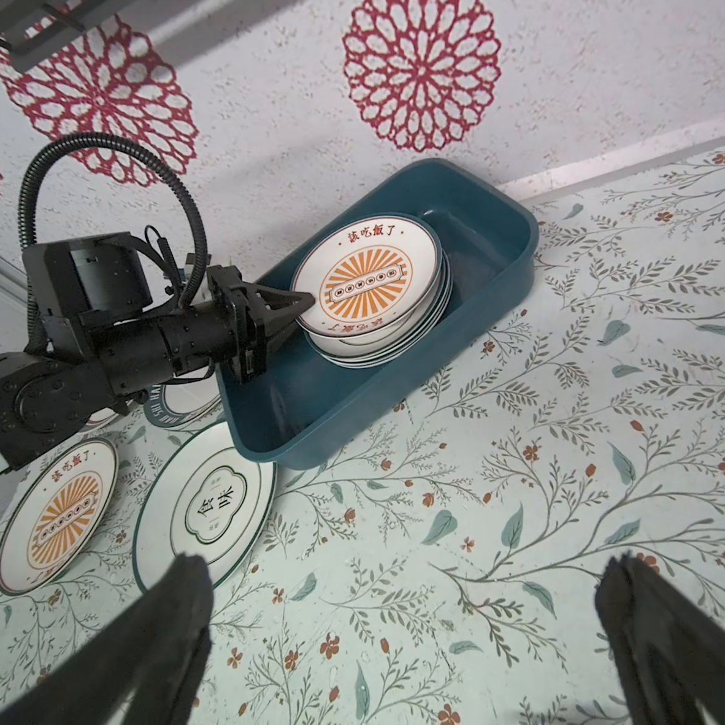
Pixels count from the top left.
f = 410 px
Measured against the claw, the top plate at (368, 273) lies left.
The side-to-side move that centers the gripper on the dark teal plastic bin at (303, 409) is 12.3 centimetres to the left.
Looking down the gripper's axis, the fingertips are behind the dark teal plastic bin at (303, 409) by 32.7 centimetres.
